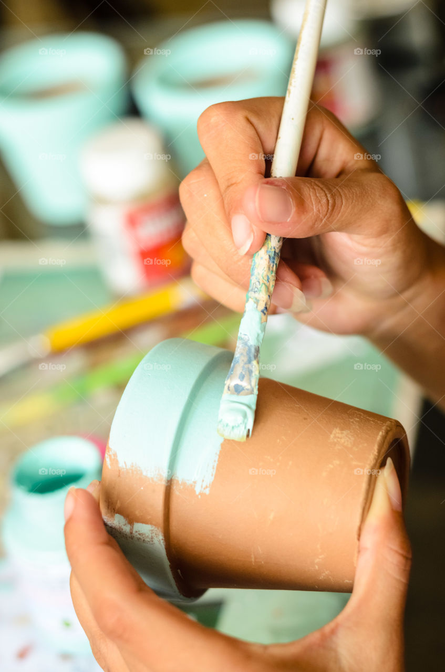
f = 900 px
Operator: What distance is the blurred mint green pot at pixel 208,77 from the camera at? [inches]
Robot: Approximately 19.9 inches.
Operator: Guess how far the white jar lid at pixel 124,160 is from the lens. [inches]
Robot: Approximately 17.4 inches.
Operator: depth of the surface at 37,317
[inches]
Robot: Approximately 18.8 inches.
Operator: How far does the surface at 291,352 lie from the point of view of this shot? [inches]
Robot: Approximately 17.8 inches.
